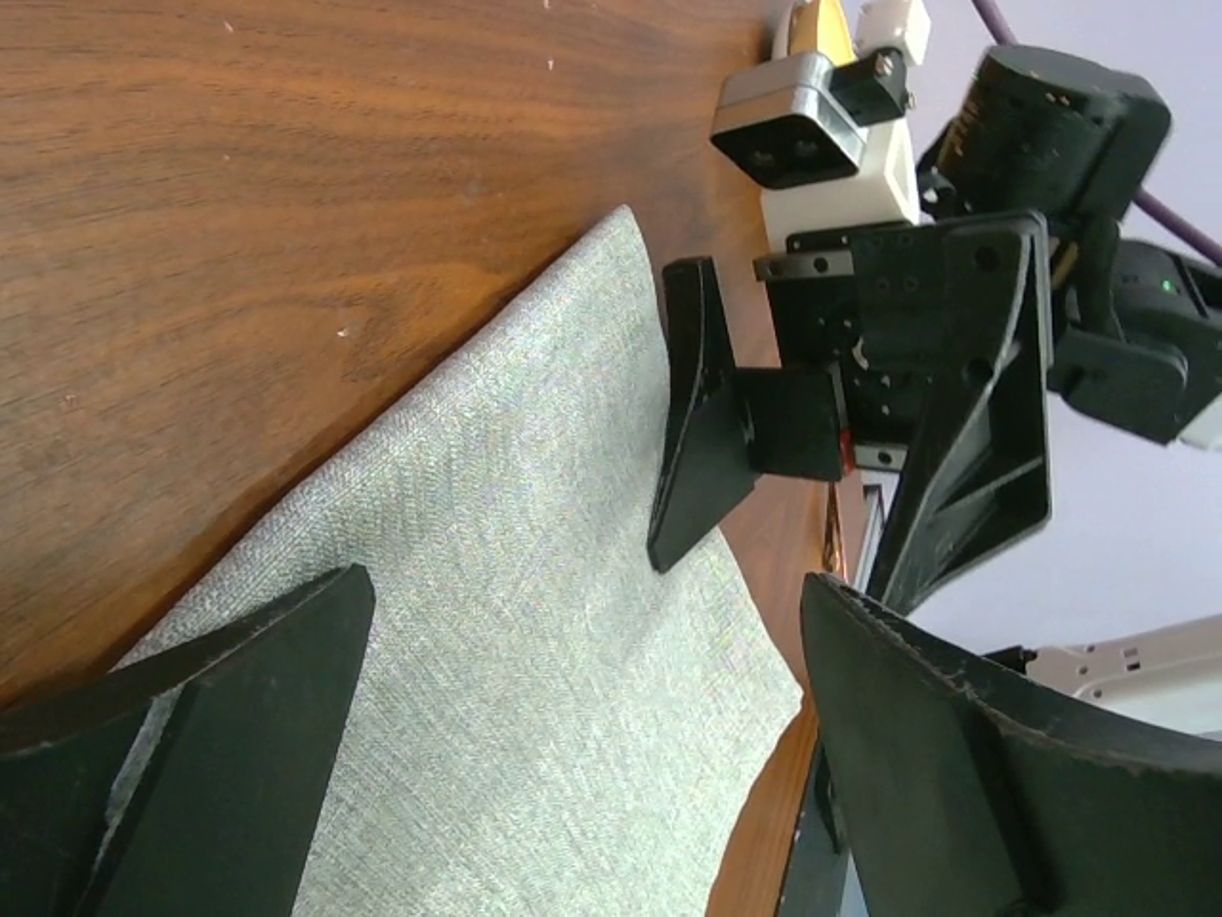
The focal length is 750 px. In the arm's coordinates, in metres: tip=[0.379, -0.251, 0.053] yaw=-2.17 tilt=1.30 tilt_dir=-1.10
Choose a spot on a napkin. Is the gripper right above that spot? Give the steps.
Napkin: at (516, 631)
Spot straight below the gripper: (417, 586)
Offset right in the picture ≈ 0.040 m
Offset up in the picture ≈ -0.011 m
Picture right, in the arm's axes = (cos(yaw), sin(yaw)) = (cos(-2.17), sin(-2.17)) = (-0.564, -0.826)
Picture up, in the arm's axes = (-sin(yaw), cos(yaw)) = (0.826, -0.564)
Move = offset right * picture right + offset up * picture up = 0.040 * (-0.564, -0.826) + (-0.011) * (0.826, -0.564) = (-0.032, -0.027) m
New position = tip + move = (0.379, -0.251) + (-0.032, -0.027) = (0.347, -0.278) m
Length of the move = sqrt((-0.032)^2 + (-0.027)^2) = 0.042 m
Lined up (within 0.02 m)? 0.042 >= 0.02, so no
